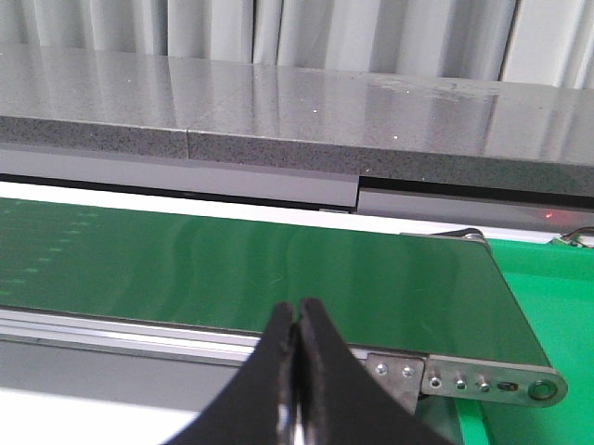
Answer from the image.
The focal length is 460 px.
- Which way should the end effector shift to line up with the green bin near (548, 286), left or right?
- right
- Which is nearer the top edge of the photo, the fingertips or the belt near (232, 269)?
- the belt near (232, 269)
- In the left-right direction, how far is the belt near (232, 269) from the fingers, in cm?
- 5.1 cm to the left
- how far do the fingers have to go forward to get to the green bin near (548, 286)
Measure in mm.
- 317 mm
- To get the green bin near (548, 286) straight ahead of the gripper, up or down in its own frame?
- down
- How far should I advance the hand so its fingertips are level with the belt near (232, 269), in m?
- 0.209 m
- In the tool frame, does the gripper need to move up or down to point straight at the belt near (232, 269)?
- down
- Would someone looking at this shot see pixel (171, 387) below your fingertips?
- yes
